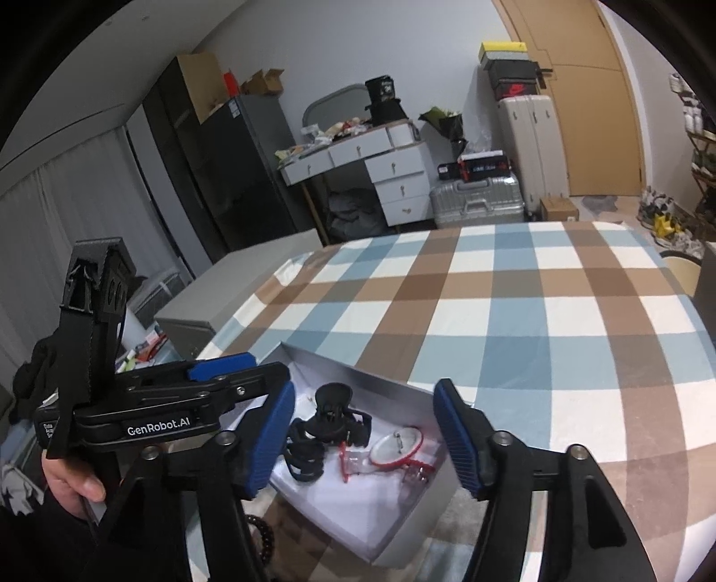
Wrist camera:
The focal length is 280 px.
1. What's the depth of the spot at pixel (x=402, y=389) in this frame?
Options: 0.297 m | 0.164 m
0.164 m
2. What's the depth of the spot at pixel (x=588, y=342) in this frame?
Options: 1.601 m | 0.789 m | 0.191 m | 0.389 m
0.191 m
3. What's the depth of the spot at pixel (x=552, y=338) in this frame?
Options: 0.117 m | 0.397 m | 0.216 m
0.216 m
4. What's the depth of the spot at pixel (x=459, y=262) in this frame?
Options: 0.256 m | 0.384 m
0.384 m
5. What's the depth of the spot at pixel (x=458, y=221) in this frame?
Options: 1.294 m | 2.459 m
1.294 m
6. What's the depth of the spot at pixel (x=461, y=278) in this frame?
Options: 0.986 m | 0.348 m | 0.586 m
0.348 m
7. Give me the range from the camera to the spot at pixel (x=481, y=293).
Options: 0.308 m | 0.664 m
0.308 m
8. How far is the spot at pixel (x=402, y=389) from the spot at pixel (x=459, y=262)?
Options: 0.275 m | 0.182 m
0.275 m
